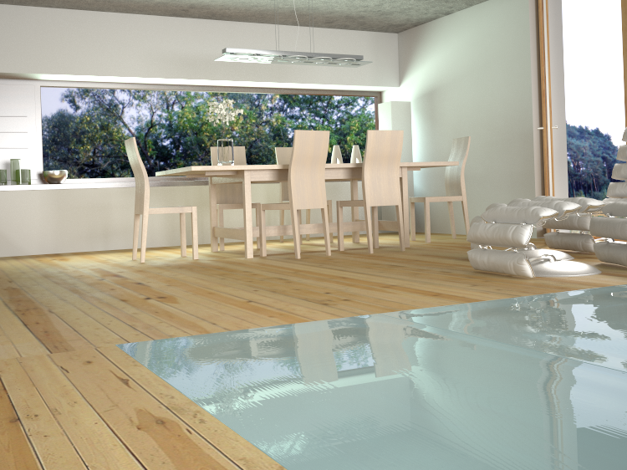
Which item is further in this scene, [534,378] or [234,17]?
[234,17]

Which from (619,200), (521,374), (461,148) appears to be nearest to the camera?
(521,374)

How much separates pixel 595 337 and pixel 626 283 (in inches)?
59.2

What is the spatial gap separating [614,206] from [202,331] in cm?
302

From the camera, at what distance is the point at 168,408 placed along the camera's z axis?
182cm

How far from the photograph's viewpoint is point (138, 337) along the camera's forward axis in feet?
9.03

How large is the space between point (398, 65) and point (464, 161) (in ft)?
7.68

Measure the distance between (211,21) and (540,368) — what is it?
6637mm

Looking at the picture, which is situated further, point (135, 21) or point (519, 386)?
point (135, 21)

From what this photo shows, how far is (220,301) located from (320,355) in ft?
4.40

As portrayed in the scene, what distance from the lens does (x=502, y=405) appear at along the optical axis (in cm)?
180

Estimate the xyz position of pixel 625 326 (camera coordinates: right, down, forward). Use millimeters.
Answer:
(1113, 324, 2736)

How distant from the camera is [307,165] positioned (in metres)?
5.95

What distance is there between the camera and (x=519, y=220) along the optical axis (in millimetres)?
4295

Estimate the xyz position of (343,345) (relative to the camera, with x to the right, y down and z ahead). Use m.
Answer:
(0.10, 0.37, 2.52)

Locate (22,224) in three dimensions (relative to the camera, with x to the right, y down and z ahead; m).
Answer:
(-2.84, -0.10, 7.10)

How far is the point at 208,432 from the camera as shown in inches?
64.4

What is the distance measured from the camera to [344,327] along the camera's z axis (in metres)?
2.85

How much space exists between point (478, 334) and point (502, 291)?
3.66 ft

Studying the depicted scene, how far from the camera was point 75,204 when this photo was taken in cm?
734

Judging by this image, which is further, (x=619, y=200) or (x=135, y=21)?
(x=135, y=21)

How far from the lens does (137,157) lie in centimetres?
588

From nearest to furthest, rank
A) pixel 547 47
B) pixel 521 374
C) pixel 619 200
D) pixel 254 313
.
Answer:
pixel 521 374 < pixel 254 313 < pixel 619 200 < pixel 547 47
